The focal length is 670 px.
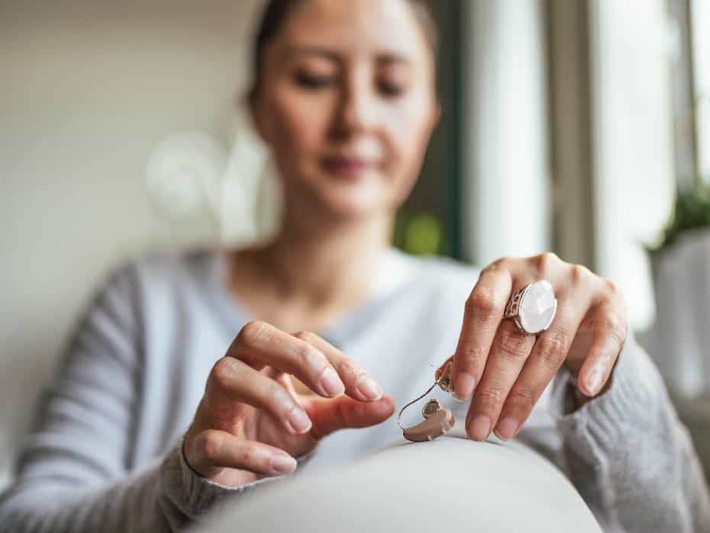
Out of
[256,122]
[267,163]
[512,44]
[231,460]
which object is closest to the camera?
[231,460]

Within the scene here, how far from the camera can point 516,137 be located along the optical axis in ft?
4.88

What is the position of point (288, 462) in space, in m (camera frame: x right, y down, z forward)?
(-0.03, 0.09, 0.31)

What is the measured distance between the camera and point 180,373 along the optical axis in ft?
2.28

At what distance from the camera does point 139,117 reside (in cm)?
250

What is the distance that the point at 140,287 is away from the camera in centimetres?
85

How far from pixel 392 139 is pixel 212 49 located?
2.00 m

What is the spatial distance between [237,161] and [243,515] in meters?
2.38

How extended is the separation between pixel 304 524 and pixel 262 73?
26.9 inches

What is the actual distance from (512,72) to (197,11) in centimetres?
149

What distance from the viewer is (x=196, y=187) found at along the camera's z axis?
250 centimetres

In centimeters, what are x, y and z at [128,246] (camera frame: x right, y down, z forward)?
(-85, -8, 249)

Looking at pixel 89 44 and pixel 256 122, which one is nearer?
pixel 256 122

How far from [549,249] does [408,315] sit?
61 centimetres

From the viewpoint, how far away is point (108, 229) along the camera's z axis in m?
2.48

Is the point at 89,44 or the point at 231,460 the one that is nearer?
the point at 231,460

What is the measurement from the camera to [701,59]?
2.75ft

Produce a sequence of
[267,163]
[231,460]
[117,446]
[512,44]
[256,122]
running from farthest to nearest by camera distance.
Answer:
[267,163]
[512,44]
[256,122]
[117,446]
[231,460]

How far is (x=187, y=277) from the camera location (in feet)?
2.85

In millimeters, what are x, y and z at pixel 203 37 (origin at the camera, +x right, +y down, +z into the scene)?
(-578, -874, 2550)

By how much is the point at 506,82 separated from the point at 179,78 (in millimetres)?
1425

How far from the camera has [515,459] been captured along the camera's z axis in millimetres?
305

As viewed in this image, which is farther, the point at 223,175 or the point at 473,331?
the point at 223,175
